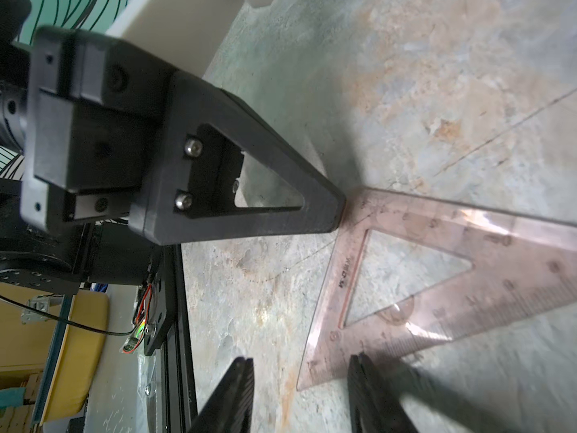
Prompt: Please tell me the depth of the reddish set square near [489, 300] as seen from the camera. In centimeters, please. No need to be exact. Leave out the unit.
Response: 7

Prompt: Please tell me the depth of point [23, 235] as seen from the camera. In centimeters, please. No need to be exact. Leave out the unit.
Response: 25

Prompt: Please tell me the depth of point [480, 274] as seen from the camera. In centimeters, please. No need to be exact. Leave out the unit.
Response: 7

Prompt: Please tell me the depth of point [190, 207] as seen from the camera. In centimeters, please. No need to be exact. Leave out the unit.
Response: 12

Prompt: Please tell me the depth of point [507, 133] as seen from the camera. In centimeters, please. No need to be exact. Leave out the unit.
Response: 7

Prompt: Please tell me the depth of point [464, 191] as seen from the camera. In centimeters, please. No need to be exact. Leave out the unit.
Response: 8

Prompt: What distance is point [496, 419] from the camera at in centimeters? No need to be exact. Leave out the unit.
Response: 6

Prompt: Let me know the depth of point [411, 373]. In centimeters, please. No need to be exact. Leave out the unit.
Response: 8

